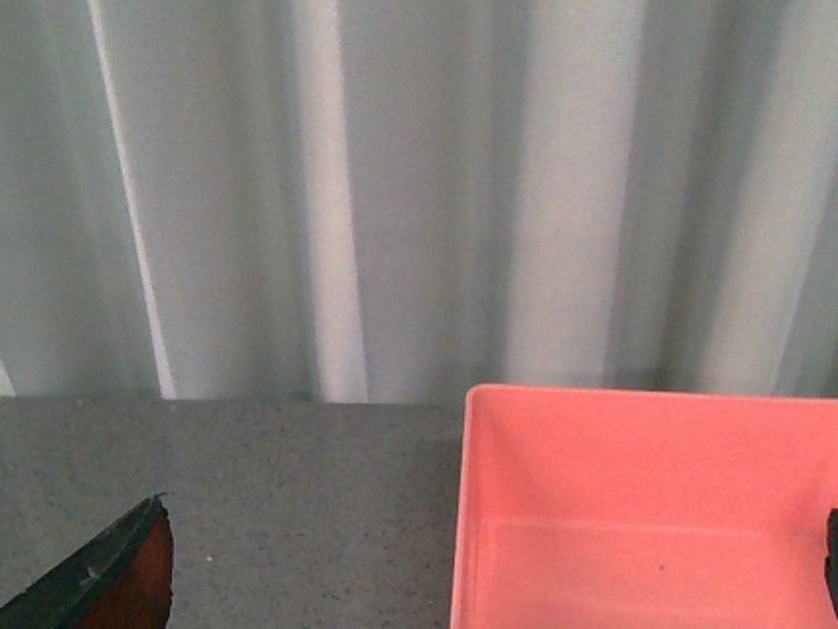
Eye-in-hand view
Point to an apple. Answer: I can't tell, because I don't see any apple.
Where in the image do you see the bin, and how far from the camera (in meters)? Answer: (676,616), 0.46 m
